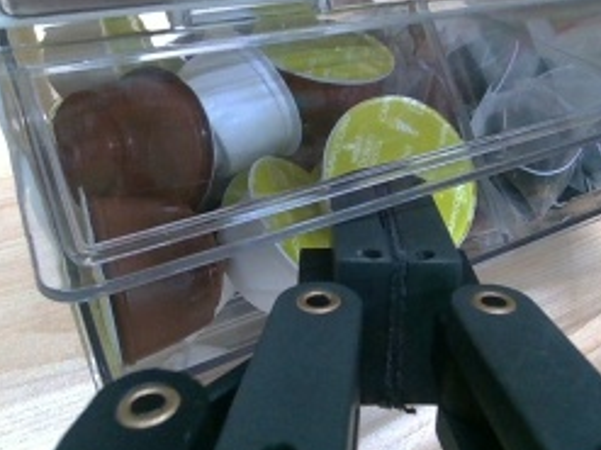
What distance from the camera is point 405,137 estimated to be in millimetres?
164

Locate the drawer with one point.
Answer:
(312,212)

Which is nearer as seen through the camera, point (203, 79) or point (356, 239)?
point (356, 239)

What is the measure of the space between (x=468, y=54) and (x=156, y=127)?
0.435ft

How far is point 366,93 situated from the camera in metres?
0.184

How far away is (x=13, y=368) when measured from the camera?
8.03 inches

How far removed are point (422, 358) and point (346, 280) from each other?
0.74 inches

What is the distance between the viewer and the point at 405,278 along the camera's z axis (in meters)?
0.088

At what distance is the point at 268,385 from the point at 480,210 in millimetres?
130

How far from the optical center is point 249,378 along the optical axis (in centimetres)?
6.2

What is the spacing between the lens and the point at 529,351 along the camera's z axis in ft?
0.211

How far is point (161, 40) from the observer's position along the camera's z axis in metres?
0.174

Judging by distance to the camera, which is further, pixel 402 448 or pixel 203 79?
pixel 402 448

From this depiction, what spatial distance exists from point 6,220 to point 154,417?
215 millimetres

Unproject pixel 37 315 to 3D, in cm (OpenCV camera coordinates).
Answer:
(-10.4, 3.6, 21.8)

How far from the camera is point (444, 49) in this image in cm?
21.1

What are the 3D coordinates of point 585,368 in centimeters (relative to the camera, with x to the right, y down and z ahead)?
(3.4, 1.7, 6.0)

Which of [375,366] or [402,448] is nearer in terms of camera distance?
[375,366]
